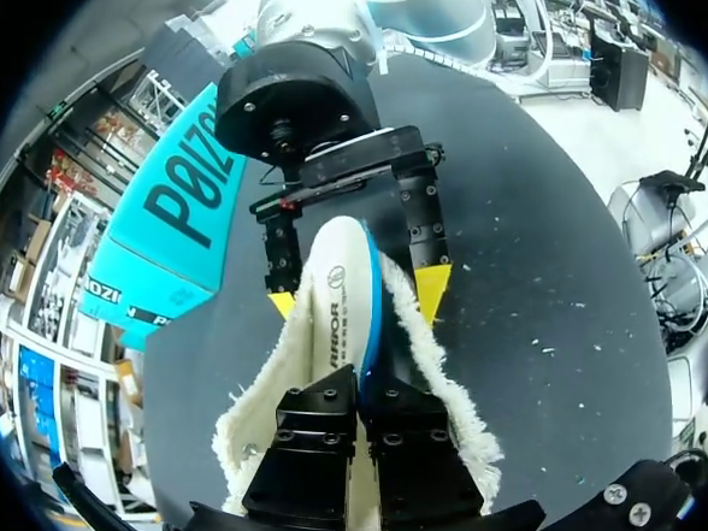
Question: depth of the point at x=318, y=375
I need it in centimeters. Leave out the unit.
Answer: 12.1

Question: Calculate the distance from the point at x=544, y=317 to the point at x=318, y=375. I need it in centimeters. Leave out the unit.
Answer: 13.6

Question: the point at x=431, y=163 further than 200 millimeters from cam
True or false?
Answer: false

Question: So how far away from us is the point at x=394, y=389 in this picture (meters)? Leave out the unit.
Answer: 0.085

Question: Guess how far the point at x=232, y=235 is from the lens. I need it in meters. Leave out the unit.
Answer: 0.308

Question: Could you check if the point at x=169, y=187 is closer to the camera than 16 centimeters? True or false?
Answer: false

